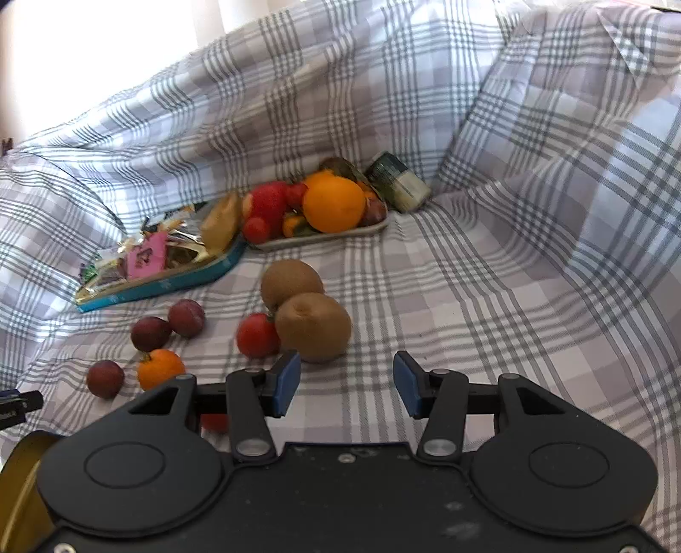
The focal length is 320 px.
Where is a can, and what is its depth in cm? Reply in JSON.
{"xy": [398, 181], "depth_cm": 43.8}
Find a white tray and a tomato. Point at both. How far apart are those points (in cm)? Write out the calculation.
White tray: at (324, 236), depth ≈ 38.0 cm
Tomato: at (258, 334), depth ≈ 23.4 cm
Gap in the image plane ≈ 10.1 cm
Depth gap = 38.0 - 23.4 = 14.6 cm
Total distance = sqrt(gap in the image plane^2 + depth gap^2) = sqrt(10.1^2 + 14.6^2) = 17.8 cm
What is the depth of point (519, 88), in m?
0.276
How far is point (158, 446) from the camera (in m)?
0.050
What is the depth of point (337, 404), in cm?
19.7
